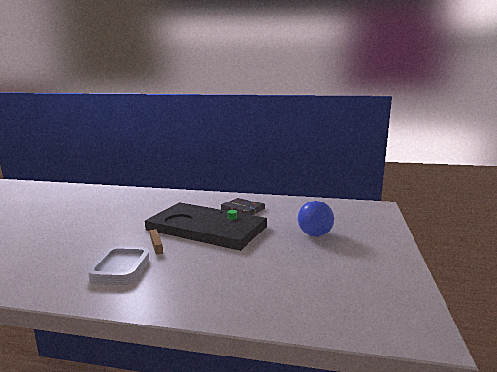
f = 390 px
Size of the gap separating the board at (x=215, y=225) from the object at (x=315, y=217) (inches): 2.6
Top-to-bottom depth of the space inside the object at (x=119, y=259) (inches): 0.3
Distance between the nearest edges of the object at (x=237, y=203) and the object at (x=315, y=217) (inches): 4.8
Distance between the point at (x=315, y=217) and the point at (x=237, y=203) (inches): 8.8
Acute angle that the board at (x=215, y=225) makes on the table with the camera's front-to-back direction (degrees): 64
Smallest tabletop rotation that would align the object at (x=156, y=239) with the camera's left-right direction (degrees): 69
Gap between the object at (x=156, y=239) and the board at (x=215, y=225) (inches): 0.7
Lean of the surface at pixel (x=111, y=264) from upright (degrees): 89
